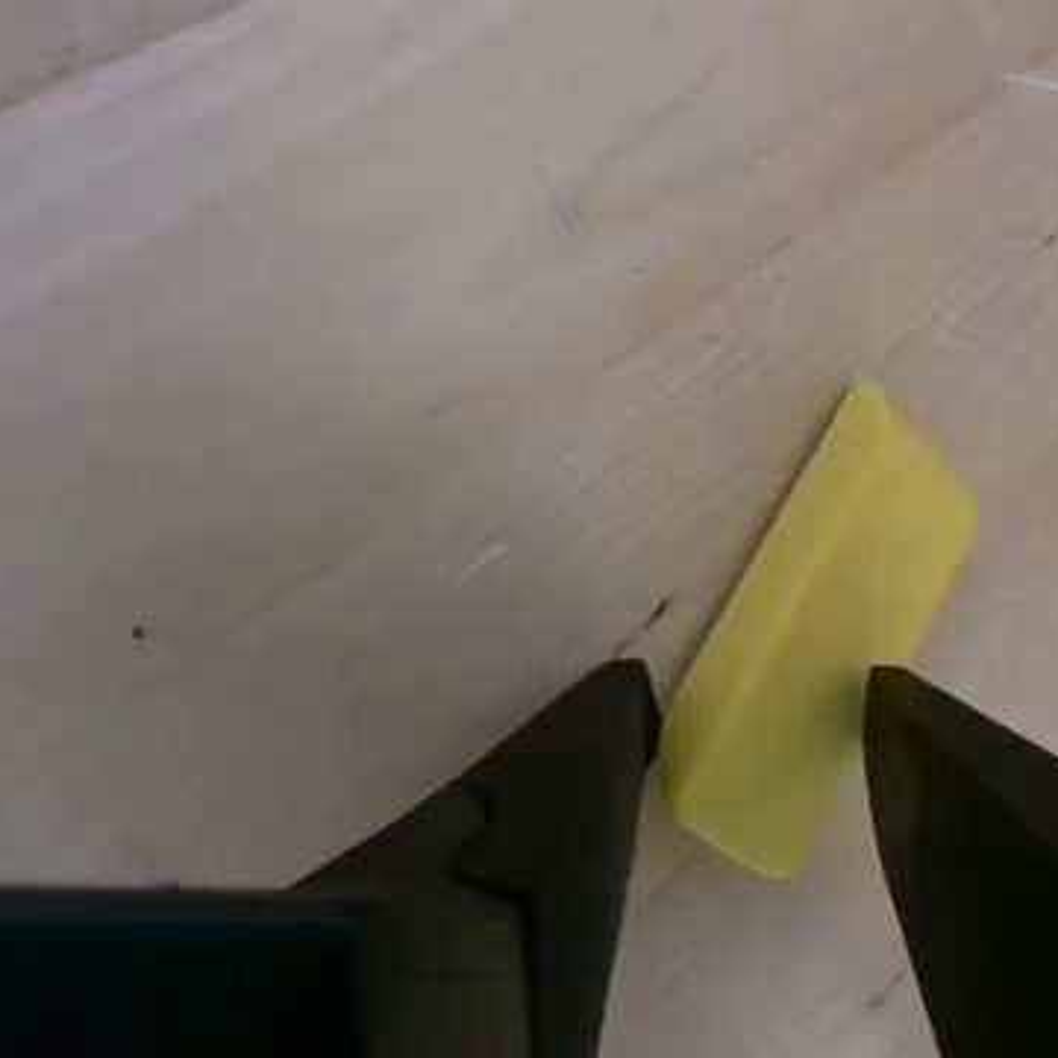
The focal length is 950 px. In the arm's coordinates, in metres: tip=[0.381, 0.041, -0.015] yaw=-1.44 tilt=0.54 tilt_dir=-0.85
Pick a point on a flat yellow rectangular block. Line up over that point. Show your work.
Flat yellow rectangular block: at (827, 630)
Spot straight below the gripper: (746, 704)
Error right in the picture ≈ 0.003 m
Error up in the picture ≈ 0.010 m
Picture right, in the arm's axes = (cos(yaw), sin(yaw)) = (cos(-1.44), sin(-1.44)) = (0.130, -0.991)
Picture up, in the arm's axes = (-sin(yaw), cos(yaw)) = (0.991, 0.130)
Move = error right × picture right + error up × picture up = 0.003 × (0.130, -0.991) + 0.010 × (0.991, 0.130) = (0.010, -0.002) m
New position = tip + move = (0.381, 0.041) + (0.010, -0.002) = (0.391, 0.039) m
Length of the move = √(0.010² + (-0.002)²) = 0.010 m
Lined up before the move (within 0.02 m)? 0.010 < 0.02, so yes
